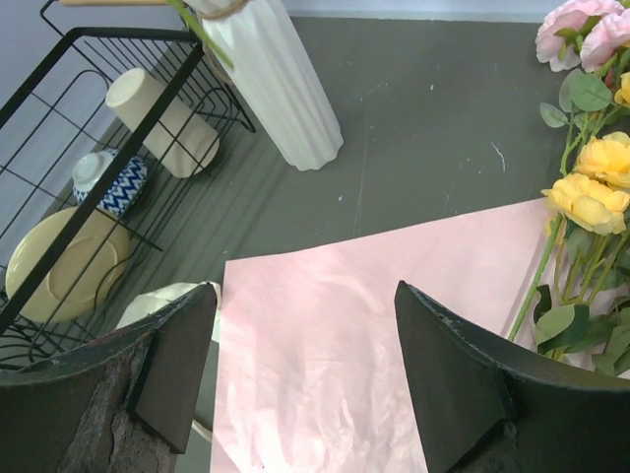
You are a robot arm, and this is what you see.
[request] Find which of point <155, 193> and the opened pink paper wrap at pixel <325, 335> lies farther from the camera.
a) the opened pink paper wrap at pixel <325, 335> b) point <155, 193>
[reply] b
[request] Estimate depth: the beige cup at pixel <161, 123>.
a) 436 millimeters b) 2046 millimeters c) 4434 millimeters d) 944 millimeters
[reply] a
[request] Let me know the depth of point <126, 267>.
a) 1952 millimeters b) 1015 millimeters c) 528 millimeters
[reply] c
[request] How far is it from the beige cup at pixel <161, 123> over to the opened pink paper wrap at pixel <325, 335>?
a) 297 millimeters b) 525 millimeters c) 1634 millimeters d) 926 millimeters
[reply] a
[request] Range to point <114, 16>?
a) 1053 millimeters b) 721 millimeters
[reply] b
[request] what is distance between point <517, 215> and point <367, 111>
a) 68 millimeters b) 233 millimeters c) 126 millimeters
[reply] b
[request] When you look at this photo, can you tell me which of the two, point <321, 301> or point <367, 111>, is positioned farther away from the camera that took it?
a) point <321, 301> b) point <367, 111>
[reply] b
[request] Point <155, 193> and point <321, 301>: distance?
a) 155 millimeters b) 333 millimeters c) 715 millimeters d) 1537 millimeters
[reply] b
